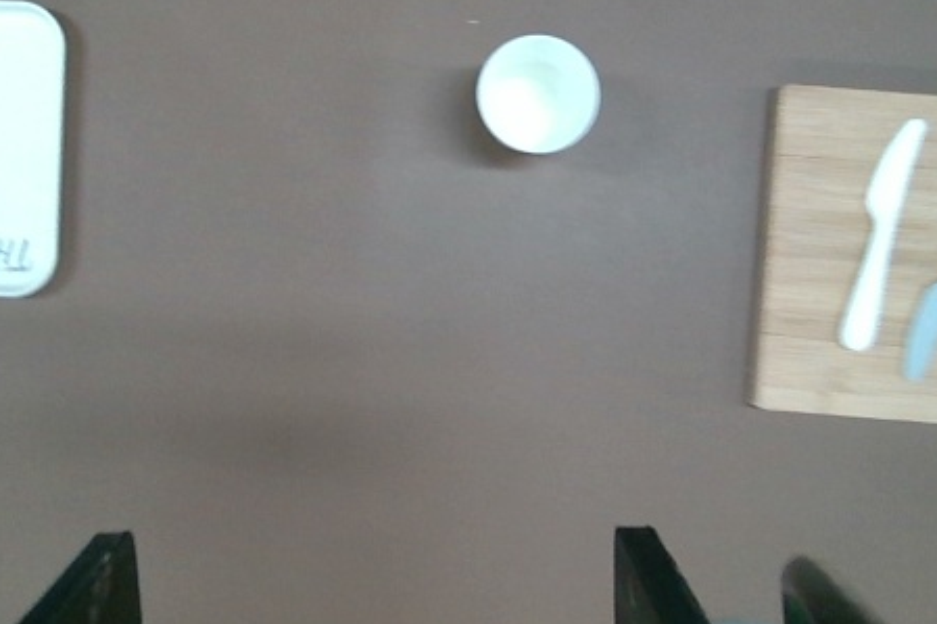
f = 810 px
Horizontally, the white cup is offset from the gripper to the right.
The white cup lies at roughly 54.0 cm from the camera.
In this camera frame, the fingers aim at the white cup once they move up.
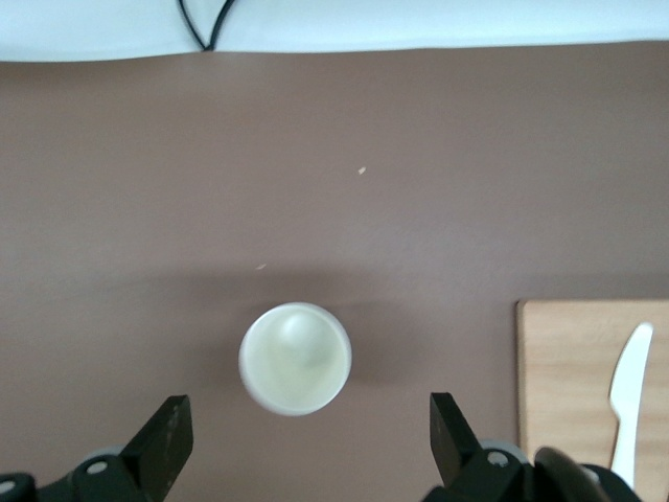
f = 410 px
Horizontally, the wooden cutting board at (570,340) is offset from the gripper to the right.
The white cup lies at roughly 36.1 cm from the camera.
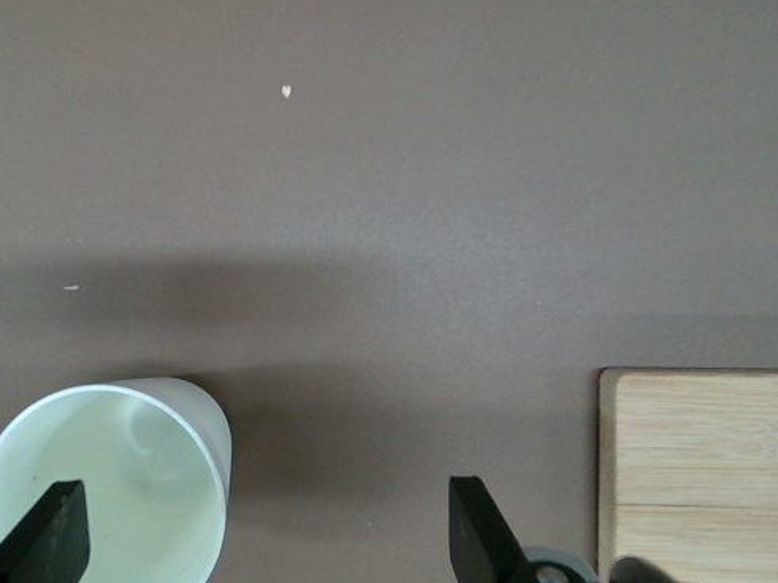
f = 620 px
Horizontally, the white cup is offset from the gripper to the left.
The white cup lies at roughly 26.6 cm from the camera.
